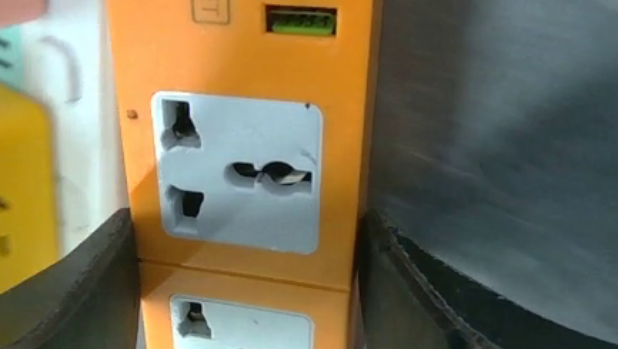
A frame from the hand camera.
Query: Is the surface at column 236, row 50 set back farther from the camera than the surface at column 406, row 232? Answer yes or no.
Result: no
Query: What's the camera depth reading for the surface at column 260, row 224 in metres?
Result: Somewhere near 0.127 meters.
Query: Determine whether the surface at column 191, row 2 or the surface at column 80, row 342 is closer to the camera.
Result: The surface at column 80, row 342 is in front.
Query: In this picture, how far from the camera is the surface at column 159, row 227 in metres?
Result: Looks like 0.132 meters.
